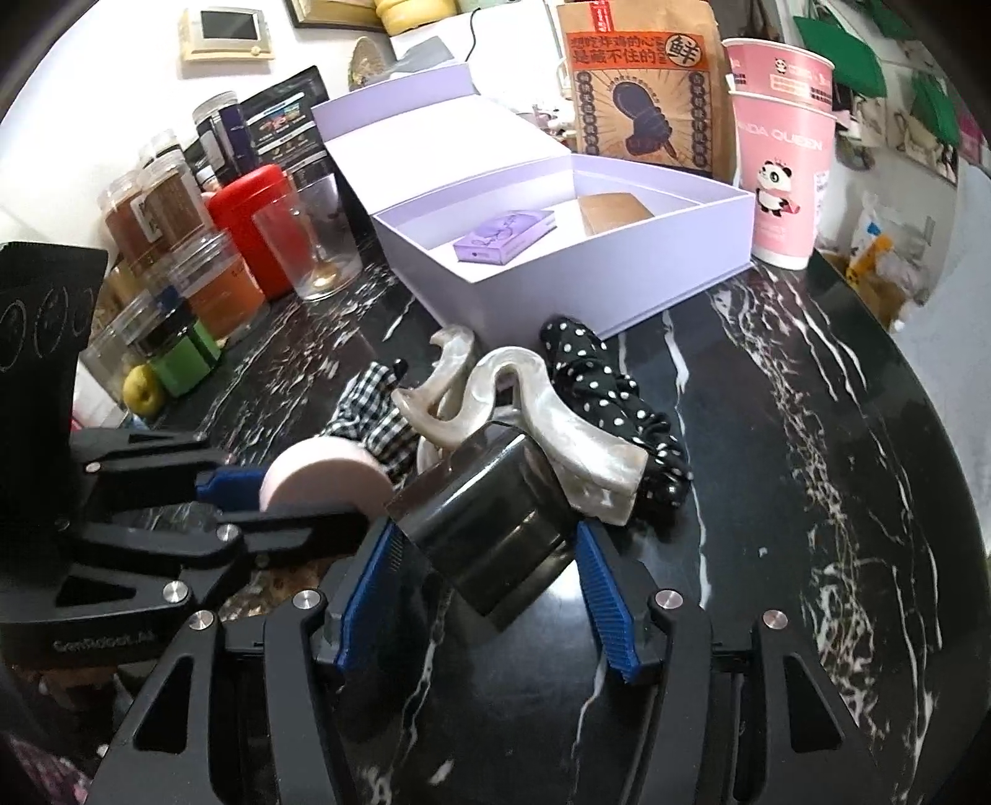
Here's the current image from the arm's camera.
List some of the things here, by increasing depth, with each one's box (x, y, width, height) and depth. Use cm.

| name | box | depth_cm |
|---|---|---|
| pearl white hair claw | [392, 325, 256, 200] | 10.5 |
| black polka dot scrunchie | [540, 316, 152, 192] | 14.0 |
| black white gingham scrunchie | [320, 362, 99, 122] | 16.9 |
| small purple box | [453, 211, 103, 54] | 26.9 |
| clear plastic cup | [253, 176, 109, 125] | 27.5 |
| red plastic jar | [206, 165, 89, 135] | 28.5 |
| lavender cardboard box | [314, 64, 440, 284] | 31.4 |

